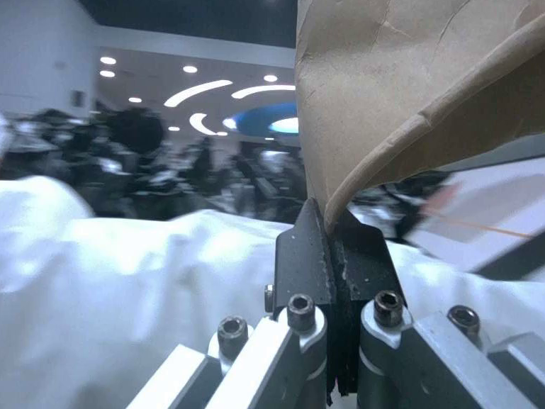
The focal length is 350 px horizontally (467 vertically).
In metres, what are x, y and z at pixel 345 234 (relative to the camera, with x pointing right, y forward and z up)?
(0.027, 0.124, -0.008)

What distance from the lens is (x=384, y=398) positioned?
91mm

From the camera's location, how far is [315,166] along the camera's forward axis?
14.0cm

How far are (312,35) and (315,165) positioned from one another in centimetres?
4.8

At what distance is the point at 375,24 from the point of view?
138mm

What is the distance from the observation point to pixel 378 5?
0.456 feet

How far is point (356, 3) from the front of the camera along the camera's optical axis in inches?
5.73

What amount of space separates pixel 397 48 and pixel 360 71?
0.015 m

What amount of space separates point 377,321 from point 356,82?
7.4 cm

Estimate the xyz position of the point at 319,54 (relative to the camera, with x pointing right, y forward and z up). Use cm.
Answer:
(2.1, 15.3, 5.0)

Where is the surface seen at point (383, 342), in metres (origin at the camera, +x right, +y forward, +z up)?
(0.029, 0.088, -0.027)

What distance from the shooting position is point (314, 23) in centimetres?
15.6

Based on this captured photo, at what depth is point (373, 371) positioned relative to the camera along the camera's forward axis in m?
0.092

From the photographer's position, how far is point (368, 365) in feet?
0.305

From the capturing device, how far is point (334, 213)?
0.125 meters
